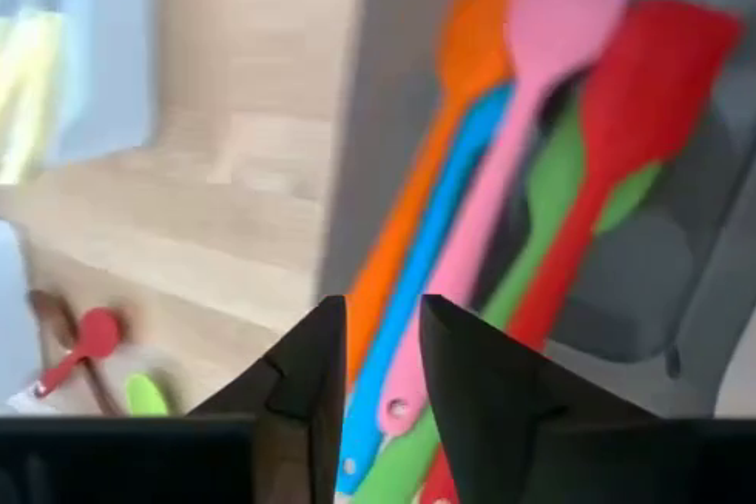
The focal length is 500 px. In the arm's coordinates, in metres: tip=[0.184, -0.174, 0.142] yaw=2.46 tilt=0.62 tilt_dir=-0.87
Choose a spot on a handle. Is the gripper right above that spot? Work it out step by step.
Handle: at (451, 282)
Going straight down, the gripper lands at: (508, 227)
Gap right in the image ≈ -0.016 m
Gap up in the image ≈ -0.020 m
Image right, in the arm's axes = (cos(yaw), sin(yaw)) = (cos(2.46), sin(2.46)) = (-0.777, 0.630)
Image up, in the arm's axes = (-sin(yaw), cos(yaw)) = (-0.630, -0.777)
Move = gap right × image right + gap up × image up = -0.016 × (-0.777, 0.630) + (-0.020) × (-0.630, -0.777) = (0.025, 0.005) m
Target = tip + move = (0.184, -0.174) + (0.025, 0.005) = (0.209, -0.169) m
Length of the move = √(0.025² + 0.005²) = 0.025 m
Lined up (within 0.02 m)? 0.025 ≥ 0.02, so no
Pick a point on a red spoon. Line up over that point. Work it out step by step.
Red spoon: at (99, 339)
Going straight down, the gripper lands at: (508, 227)
Gap right in the image ≈ -0.349 m
Gap up in the image ≈ -0.157 m
Image right, in the arm's axes = (cos(yaw), sin(yaw)) = (cos(2.46), sin(2.46)) = (-0.777, 0.630)
Image up, in the arm's axes = (-sin(yaw), cos(yaw)) = (-0.630, -0.777)
Move = gap right × image right + gap up × image up = -0.349 × (-0.777, 0.630) + (-0.157) × (-0.630, -0.777) = (0.370, -0.098) m
Target = tip + move = (0.184, -0.174) + (0.370, -0.098) = (0.554, -0.272) m
Length of the move = √(0.370² + (-0.098)²) = 0.383 m
Lined up before the move (within 0.02 m)? 0.383 ≥ 0.02, so no
